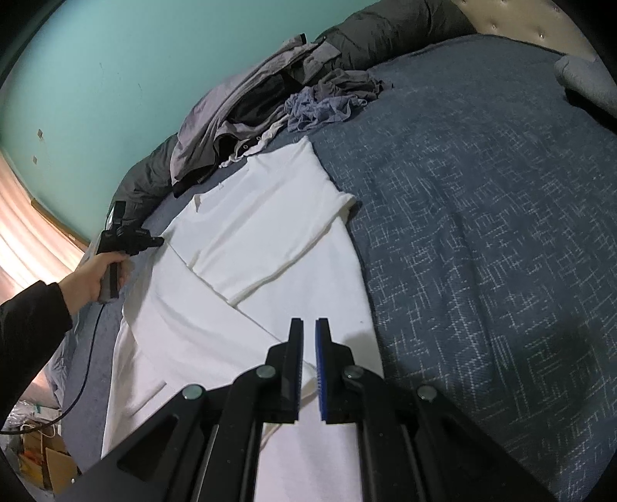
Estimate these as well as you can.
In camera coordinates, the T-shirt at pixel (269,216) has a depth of 27.4 cm.
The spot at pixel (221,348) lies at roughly 19.9 cm from the camera.
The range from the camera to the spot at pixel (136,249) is 41.9 cm.
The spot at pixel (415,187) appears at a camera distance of 18.6 cm.
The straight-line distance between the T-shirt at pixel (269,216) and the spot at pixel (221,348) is 15.7 cm.
